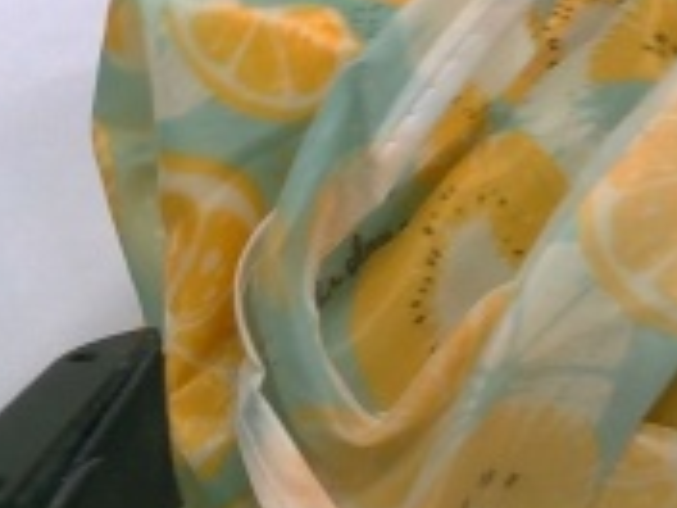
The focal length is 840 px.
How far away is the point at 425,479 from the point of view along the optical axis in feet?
0.36

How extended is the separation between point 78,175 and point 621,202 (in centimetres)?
14.9

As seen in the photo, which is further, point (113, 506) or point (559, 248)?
point (559, 248)

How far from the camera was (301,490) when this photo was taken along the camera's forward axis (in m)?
0.10

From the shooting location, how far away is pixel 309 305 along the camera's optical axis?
11.6cm

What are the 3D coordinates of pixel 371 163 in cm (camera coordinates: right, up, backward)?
(0.5, 1.3, -12.2)

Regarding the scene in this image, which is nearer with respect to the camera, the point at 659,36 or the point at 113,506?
the point at 113,506

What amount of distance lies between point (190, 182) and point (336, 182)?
0.02 meters

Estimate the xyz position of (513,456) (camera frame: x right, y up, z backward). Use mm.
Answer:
(24, -27, -110)

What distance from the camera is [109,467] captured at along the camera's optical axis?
8.2cm

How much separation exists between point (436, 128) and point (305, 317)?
0.04 metres

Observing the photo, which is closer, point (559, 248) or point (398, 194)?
point (559, 248)

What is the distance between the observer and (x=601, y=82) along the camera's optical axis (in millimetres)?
134

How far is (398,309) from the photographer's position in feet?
0.40

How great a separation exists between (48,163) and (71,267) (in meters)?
0.03

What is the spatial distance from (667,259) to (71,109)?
172 millimetres

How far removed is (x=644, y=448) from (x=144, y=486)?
0.08 metres

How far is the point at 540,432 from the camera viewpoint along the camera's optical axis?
0.361ft

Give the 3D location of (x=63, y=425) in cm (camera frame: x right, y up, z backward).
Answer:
(-2.5, -1.6, -7.8)

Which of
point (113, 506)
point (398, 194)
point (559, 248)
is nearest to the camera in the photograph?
point (113, 506)

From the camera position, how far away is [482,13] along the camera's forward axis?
131 millimetres

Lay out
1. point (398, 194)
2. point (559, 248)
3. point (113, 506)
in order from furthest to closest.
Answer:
point (398, 194) > point (559, 248) > point (113, 506)

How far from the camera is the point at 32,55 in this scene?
24.1 cm
